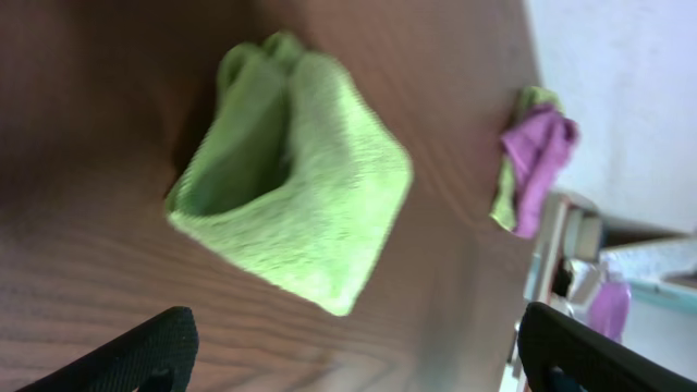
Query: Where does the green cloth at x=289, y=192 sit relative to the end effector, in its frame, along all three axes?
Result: left: 0.9 in, then up: 0.5 in, then forward: 2.2 in
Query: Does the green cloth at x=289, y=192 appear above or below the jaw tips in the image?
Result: above
